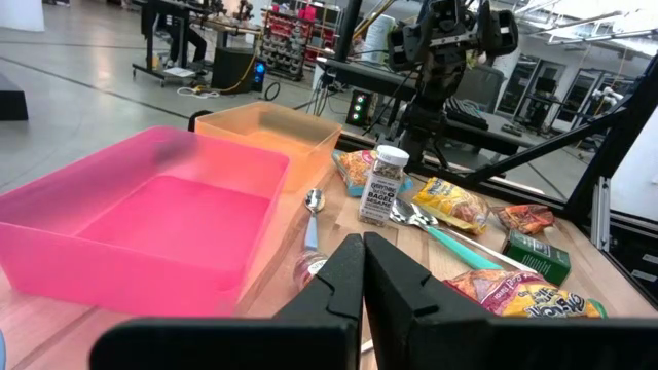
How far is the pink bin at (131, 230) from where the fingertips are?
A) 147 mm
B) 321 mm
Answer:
B) 321 mm
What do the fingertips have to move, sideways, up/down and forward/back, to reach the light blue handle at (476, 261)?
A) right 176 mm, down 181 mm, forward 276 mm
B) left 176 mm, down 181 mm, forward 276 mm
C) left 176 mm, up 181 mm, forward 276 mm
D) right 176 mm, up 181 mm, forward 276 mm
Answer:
A) right 176 mm, down 181 mm, forward 276 mm
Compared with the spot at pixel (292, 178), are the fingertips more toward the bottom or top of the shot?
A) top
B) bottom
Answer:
B) bottom
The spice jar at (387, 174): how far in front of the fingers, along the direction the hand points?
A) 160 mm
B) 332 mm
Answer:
B) 332 mm
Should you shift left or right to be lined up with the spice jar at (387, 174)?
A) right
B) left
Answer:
A) right
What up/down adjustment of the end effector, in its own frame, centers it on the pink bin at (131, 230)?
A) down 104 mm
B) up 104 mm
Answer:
A) down 104 mm
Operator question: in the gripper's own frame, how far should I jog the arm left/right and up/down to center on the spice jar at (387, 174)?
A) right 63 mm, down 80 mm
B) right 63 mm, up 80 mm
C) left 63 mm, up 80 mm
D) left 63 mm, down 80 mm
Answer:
A) right 63 mm, down 80 mm
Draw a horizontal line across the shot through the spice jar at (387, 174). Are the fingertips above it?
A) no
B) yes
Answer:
A) no
